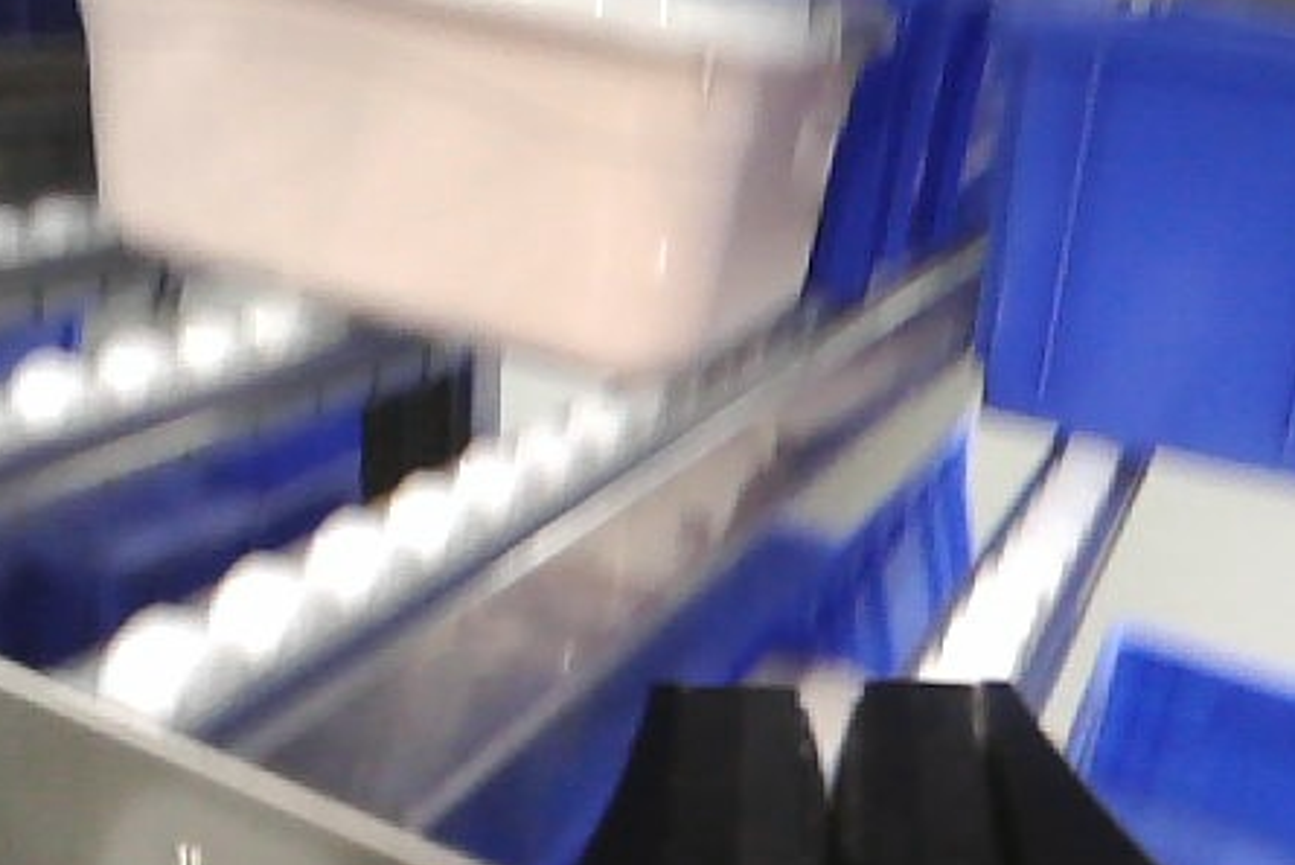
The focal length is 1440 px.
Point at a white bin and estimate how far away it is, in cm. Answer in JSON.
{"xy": [437, 132], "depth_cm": 53.3}
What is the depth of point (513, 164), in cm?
52.7
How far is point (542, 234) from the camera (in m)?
0.53
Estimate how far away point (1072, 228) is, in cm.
57.7
